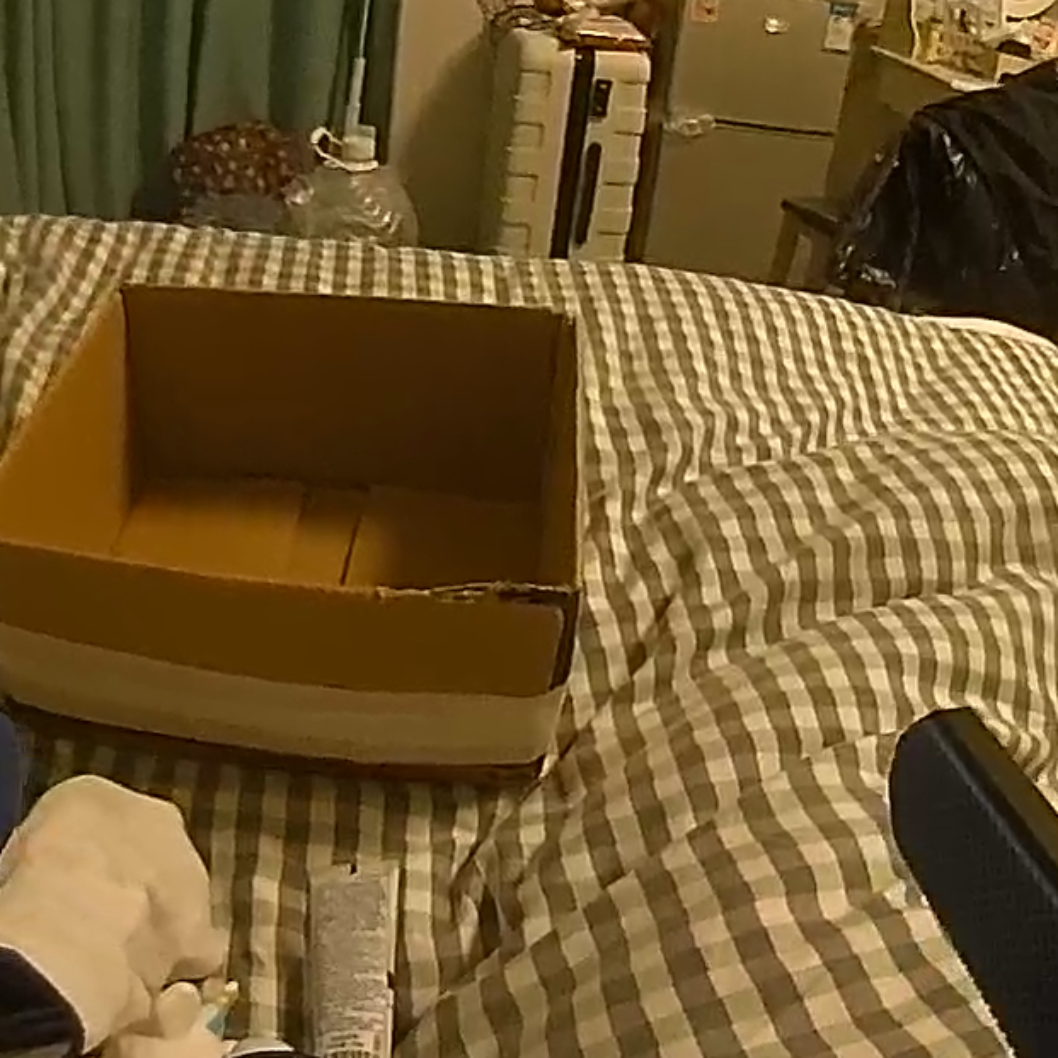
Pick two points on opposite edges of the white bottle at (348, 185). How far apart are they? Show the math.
Actual size ≈ 19.6 cm
Opposite edges: (297, 185), (402, 185)
Size in pixels = 402 - 297 = 105 px
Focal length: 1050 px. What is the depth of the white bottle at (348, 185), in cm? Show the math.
Distance = focal length · actual size / size in pixels = 1050 · 19.6 / 105 = 196.0 cm
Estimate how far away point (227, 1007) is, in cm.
27.4
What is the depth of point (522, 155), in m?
2.050
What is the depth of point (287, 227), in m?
1.854
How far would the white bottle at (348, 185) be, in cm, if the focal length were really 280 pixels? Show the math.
Distance = focal length · actual size / size in pixels = 280 · 19.6 / 105 = 52.3 cm
